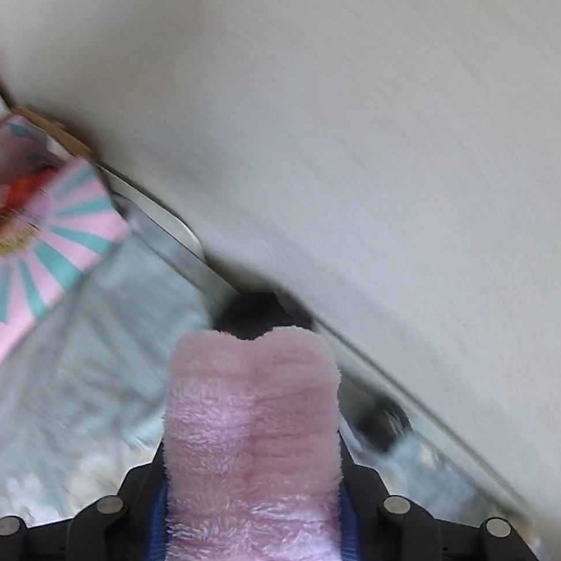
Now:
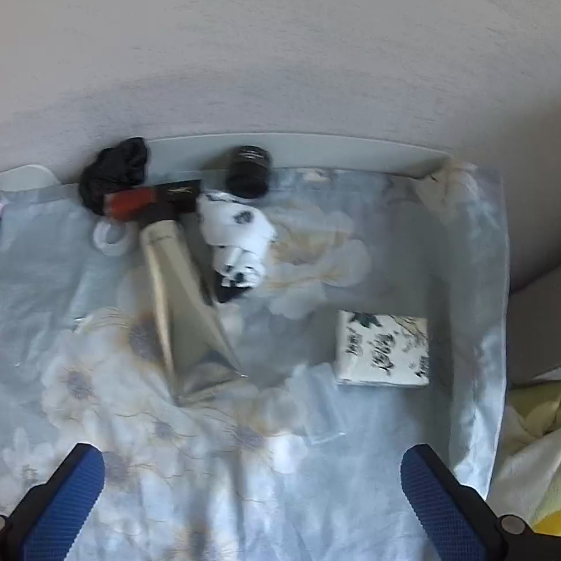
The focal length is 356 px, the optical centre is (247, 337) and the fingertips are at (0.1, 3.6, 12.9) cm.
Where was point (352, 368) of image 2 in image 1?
out of view
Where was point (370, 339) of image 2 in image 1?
out of view
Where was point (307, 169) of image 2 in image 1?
[427, 447]
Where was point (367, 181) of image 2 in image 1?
[461, 489]
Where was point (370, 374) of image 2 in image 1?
out of view
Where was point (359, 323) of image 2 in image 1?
out of view
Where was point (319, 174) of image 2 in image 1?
[433, 458]
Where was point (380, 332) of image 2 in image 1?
out of view
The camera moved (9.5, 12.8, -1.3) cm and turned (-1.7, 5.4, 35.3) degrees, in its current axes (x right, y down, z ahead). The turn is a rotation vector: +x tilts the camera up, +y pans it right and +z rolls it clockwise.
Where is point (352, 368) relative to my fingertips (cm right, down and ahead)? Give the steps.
In image 1: out of view, so can't triangulate
Estimated depth ≈ 23.2 cm
Right of the camera ≈ 7.0 cm
Down from the camera ≈ 2.1 cm
Offset = (right, down, depth) - fingertips = (7.0, 2.1, 23.2) - (0.1, 3.6, 12.9) = (6.9, -1.5, 10.3) cm
Would the fingertips close on that exact spot? no
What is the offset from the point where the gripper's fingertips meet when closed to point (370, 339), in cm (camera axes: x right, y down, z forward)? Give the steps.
In image 1: out of view, so can't triangulate
Estimated depth ≈ 23.4 cm
Right of the camera ≈ 8.4 cm
Down from the camera ≈ 0.1 cm
Offset = (right, down, depth) - fingertips = (8.4, 0.1, 23.4) - (0.1, 3.6, 12.9) = (8.3, -3.5, 10.5) cm
Would the fingertips close on that exact spot? no
